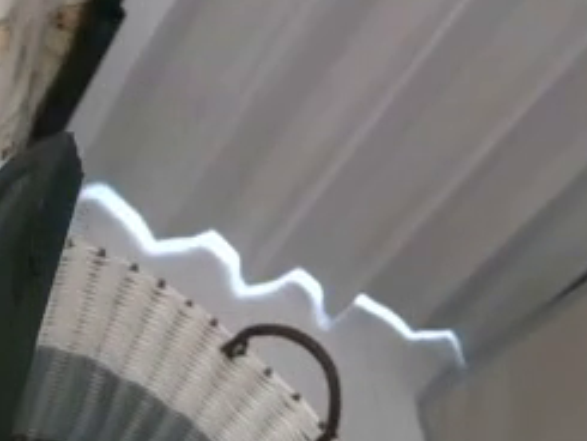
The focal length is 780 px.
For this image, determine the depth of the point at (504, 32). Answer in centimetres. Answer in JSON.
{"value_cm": 128.6}
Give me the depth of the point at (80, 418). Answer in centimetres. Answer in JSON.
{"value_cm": 93.5}
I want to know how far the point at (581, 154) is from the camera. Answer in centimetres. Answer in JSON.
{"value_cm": 149.8}
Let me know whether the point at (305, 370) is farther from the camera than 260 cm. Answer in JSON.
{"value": false}
